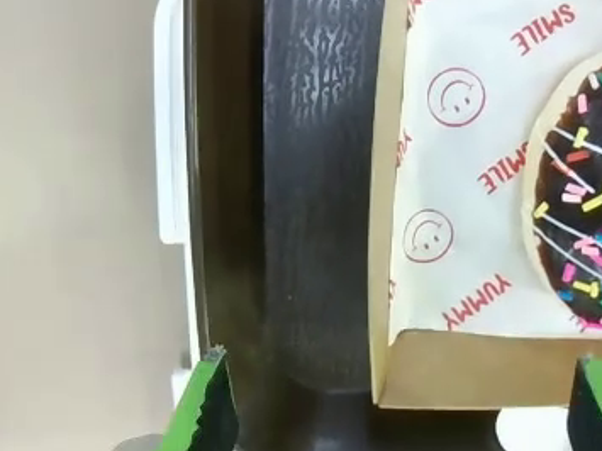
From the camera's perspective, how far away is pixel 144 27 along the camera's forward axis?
1.232ft

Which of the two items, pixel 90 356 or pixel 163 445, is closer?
pixel 163 445

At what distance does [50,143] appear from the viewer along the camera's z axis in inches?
15.90

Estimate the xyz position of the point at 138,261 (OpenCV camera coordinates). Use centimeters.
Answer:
(-11.6, 2.6, 42.9)

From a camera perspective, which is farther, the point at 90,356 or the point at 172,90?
the point at 90,356

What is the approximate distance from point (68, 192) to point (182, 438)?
13.44 inches

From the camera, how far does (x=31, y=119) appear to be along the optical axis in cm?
39.9

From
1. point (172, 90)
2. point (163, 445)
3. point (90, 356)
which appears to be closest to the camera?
point (163, 445)

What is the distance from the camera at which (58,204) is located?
41.8 cm

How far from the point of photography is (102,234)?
424 mm

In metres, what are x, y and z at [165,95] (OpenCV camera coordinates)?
(-0.084, -0.078, 0.364)

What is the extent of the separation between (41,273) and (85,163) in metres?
0.096

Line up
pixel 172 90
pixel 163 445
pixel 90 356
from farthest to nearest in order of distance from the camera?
pixel 90 356
pixel 172 90
pixel 163 445

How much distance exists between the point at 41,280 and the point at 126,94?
0.159m

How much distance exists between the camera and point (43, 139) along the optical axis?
1.322 ft

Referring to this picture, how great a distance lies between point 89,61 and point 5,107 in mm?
73

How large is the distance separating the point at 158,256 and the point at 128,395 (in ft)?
0.416

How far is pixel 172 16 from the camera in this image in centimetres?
34.8

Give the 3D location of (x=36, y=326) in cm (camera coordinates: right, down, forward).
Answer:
(-21.0, 8.0, 45.3)

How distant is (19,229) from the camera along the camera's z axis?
0.426 meters

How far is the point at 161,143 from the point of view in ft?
1.231

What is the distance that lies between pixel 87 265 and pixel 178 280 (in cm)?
7.0
